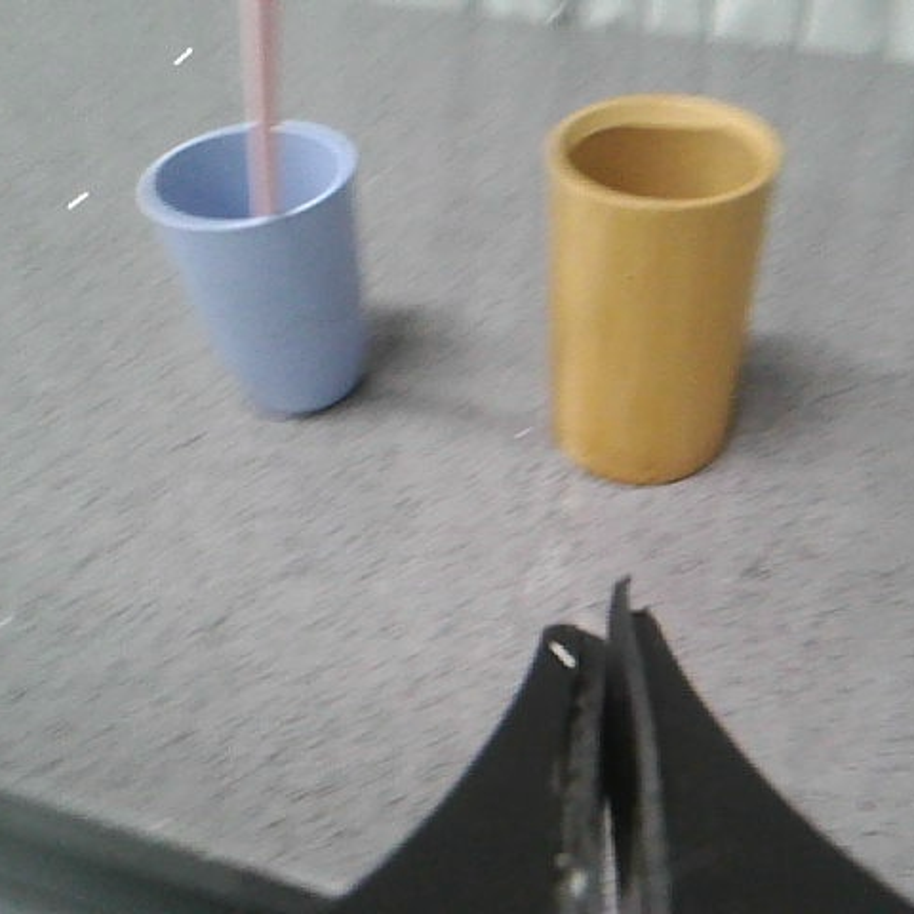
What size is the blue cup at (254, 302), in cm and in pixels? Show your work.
Actual span ≈ 12.0 cm
Endpoints: (243, 126), (261, 409)
Span in the image = √((261 - 243)² + (409 - 126)²) = 284 px
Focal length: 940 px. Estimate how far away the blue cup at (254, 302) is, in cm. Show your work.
Distance = focal length × actual span / span in the image = 940 × 12.0 / 284 = 39.7 cm
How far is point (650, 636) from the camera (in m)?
0.11
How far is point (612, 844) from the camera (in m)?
0.11
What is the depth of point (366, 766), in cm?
30.6
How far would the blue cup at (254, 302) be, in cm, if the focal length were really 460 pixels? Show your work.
Distance = focal length × actual span / span in the image = 460 × 12.0 / 284 = 19.4 cm
